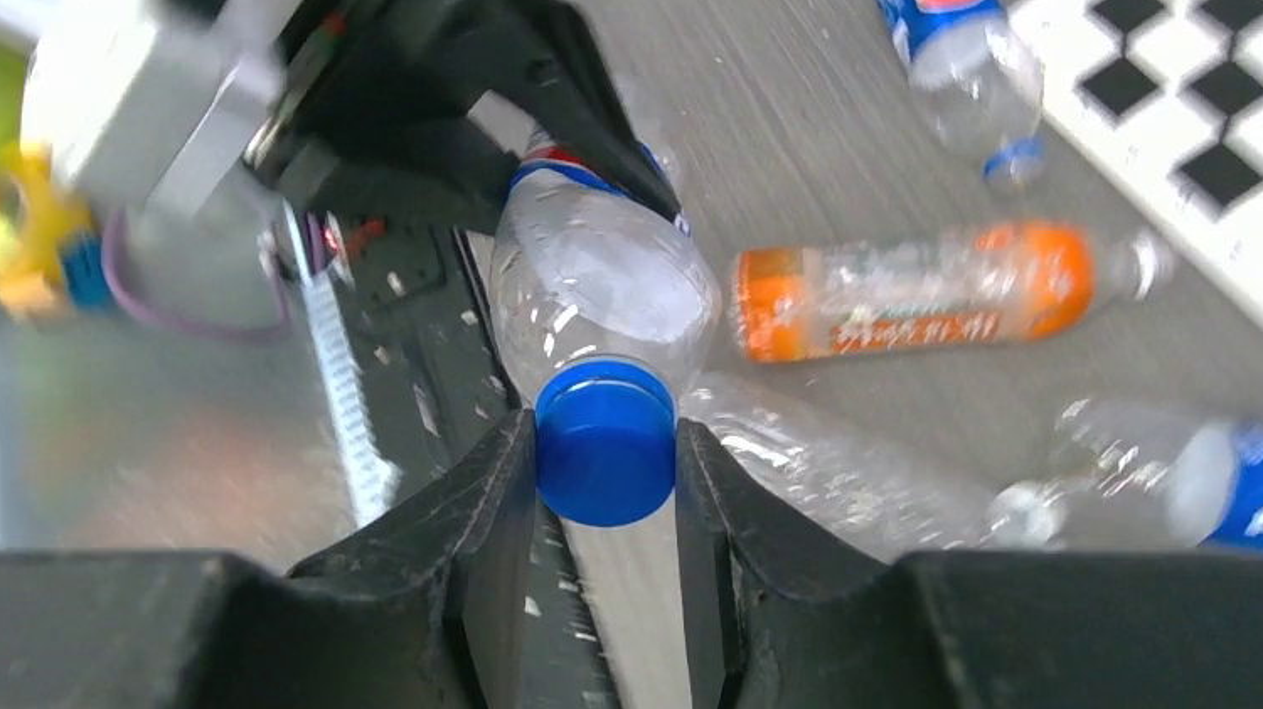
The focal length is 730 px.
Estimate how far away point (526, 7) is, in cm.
21.0
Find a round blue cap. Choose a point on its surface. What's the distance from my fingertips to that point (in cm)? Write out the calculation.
Where the fingertips would meet: at (605, 430), depth: about 14.9 cm
Round blue cap: at (603, 403), depth: about 14.1 cm
Ahead = object depth - fingertip depth = 14.1 - 14.9 = -0.8 cm
Right of the fingertips: about 0.0 cm
Down from the fingertips: about -0.6 cm
Total distance = sqrt(ahead^2 + right^2 + down^2) = sqrt((-0.8)^2 + 0.0^2 + (-0.6)^2) = 1.0 cm
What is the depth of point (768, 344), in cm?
39.3
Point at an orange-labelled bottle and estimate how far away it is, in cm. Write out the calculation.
Location: (1006, 282)
Edges: (948, 232), (958, 341)
Size in pixels = sqrt((958 - 948)^2 + (341 - 232)^2) = 109 px
Actual size: about 5.7 cm
Distance = focal length * actual size / size in pixels = 730 * 5.7 / 109 = 38.2 cm
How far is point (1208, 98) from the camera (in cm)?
40.4
